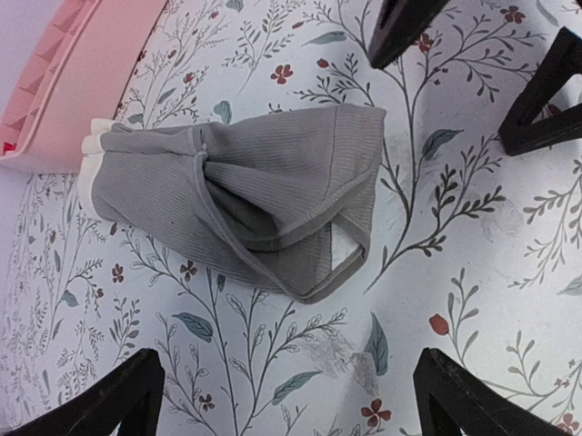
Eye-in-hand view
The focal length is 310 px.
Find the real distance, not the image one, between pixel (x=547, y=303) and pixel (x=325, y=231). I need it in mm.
121 mm

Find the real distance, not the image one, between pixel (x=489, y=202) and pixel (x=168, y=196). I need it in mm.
175 mm

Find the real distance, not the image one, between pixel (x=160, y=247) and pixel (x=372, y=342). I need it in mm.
154 mm

